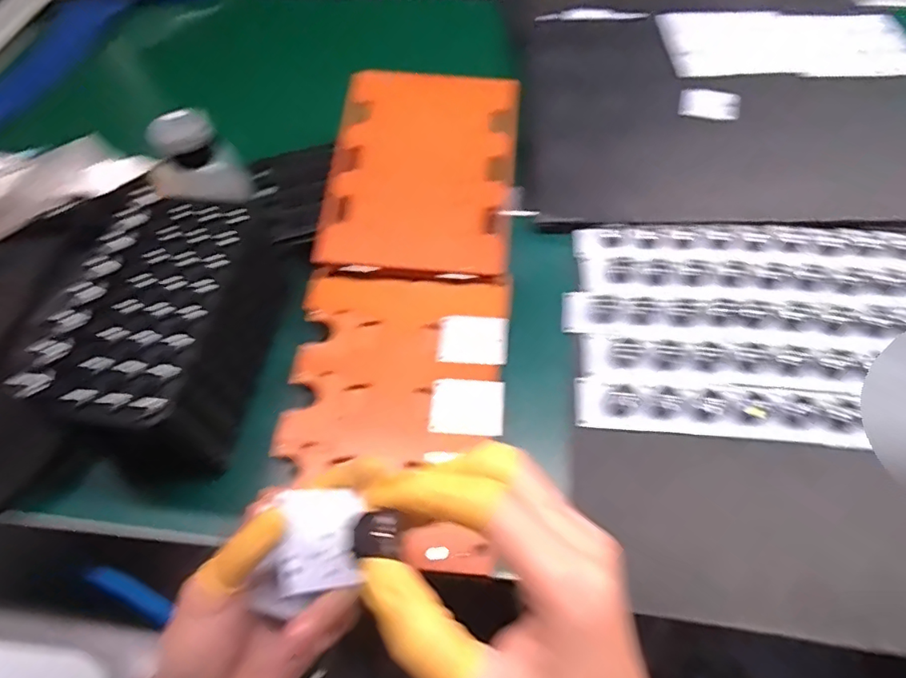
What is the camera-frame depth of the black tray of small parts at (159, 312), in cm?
41.0
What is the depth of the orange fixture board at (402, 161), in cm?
49.6
